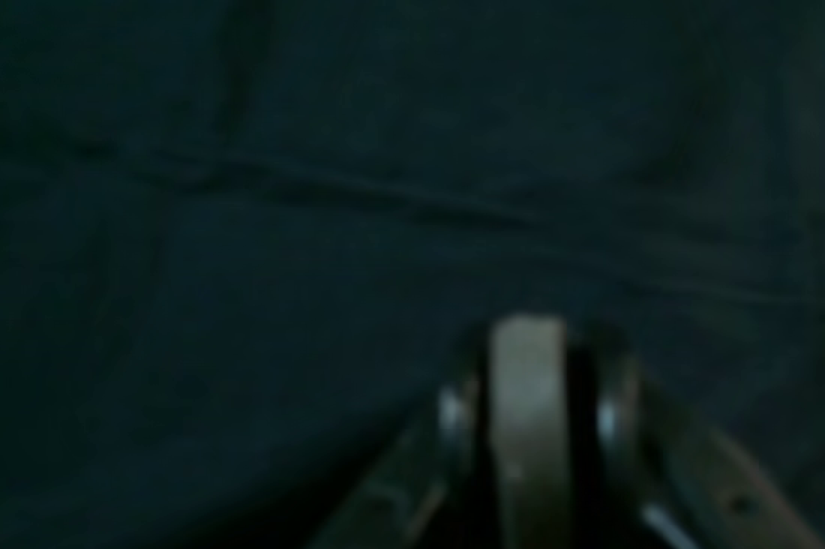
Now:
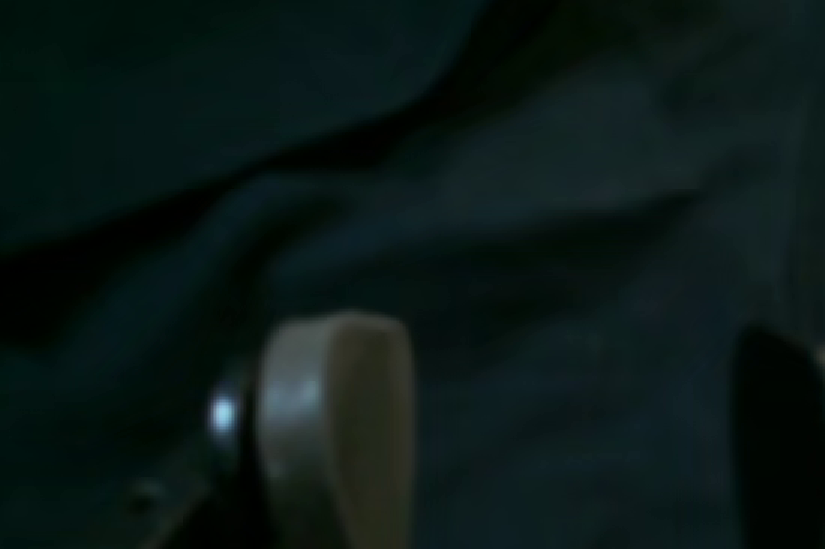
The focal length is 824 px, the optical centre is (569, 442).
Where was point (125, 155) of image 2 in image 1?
out of view
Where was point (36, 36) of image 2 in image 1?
[88, 461]
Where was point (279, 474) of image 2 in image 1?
on the gripper
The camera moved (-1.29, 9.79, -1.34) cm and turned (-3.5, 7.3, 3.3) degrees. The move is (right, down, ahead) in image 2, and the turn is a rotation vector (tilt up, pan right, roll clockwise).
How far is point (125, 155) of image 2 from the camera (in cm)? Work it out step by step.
In image 1: out of view, so can't triangulate
Estimated depth ≈ 19.2 cm
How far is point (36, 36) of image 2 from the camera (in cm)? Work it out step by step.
In image 1: (88, 461)
Lens distortion: small
Without the rotation = (88, 461) rotated by (3.5, -7.3, -3.3) degrees = (-64, 443)
Disparity in y = 443 - 36 = 407 px
Pixels from centre = 443 - 442 = 1 px
Depth = (focal length × move down - pixels from centre × move ahead) / disparity = (824 × 9.79 - 1 × (-1.34)) / 407 = (8066.96 - (-1.34)) / 407 = 8068.3 / 407 = 19.8 cm
